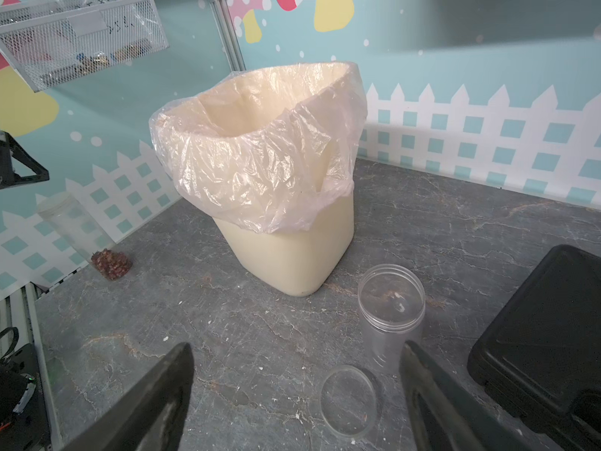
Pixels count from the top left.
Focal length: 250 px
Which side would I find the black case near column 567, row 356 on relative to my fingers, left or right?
right
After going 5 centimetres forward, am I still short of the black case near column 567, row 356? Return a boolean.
True
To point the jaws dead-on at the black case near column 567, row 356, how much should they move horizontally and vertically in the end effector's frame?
23.9 centimetres right, 11.5 centimetres down
